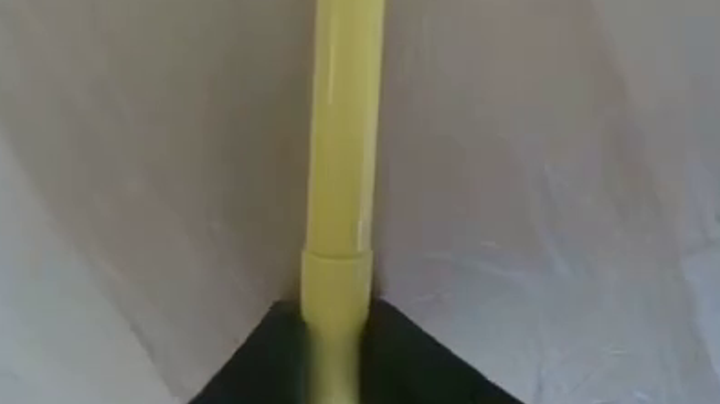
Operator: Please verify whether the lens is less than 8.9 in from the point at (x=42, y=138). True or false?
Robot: true
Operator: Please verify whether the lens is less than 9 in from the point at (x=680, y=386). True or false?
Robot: true
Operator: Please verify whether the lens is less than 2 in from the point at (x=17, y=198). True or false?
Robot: false
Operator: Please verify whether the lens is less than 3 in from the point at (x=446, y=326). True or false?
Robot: false
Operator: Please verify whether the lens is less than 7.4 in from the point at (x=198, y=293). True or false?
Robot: true
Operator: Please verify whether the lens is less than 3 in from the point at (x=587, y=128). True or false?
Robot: false
